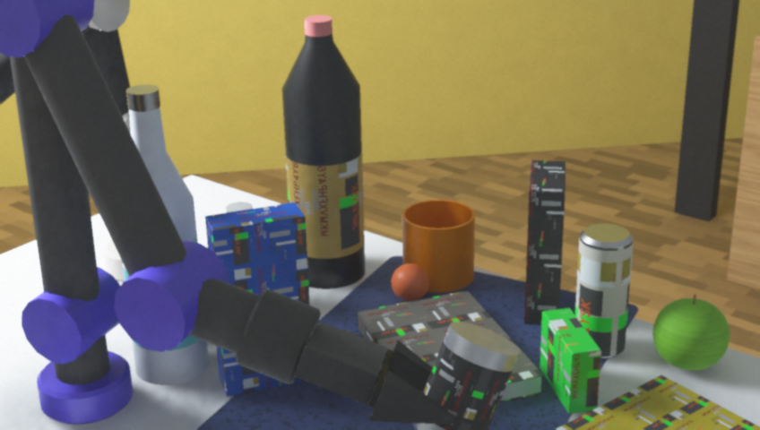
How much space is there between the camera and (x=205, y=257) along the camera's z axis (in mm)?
991

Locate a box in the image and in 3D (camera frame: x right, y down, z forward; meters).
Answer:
[544,238], at (0.174, 0.025, 1.231)

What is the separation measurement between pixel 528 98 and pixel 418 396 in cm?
272.9

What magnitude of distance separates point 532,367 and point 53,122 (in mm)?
513

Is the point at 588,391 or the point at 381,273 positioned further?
the point at 381,273

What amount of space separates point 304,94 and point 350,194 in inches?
5.18

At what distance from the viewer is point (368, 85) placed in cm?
349.9

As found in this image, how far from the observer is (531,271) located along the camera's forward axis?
1249mm

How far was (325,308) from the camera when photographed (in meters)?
1.32

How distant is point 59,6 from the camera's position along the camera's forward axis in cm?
97.1

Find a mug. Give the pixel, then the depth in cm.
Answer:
[440, 245], 132.5 cm

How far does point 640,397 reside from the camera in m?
1.12

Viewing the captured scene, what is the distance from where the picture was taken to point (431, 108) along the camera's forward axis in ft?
11.66

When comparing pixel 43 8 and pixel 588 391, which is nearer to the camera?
pixel 43 8

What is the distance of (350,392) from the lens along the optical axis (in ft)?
3.09

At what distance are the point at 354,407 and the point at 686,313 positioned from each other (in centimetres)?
34.2

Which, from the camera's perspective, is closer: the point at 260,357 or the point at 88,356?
the point at 260,357

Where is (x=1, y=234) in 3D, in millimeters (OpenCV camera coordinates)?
(-1029, 52, 3172)

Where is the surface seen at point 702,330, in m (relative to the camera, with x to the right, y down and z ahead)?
(0.317, 0.113, 1.148)
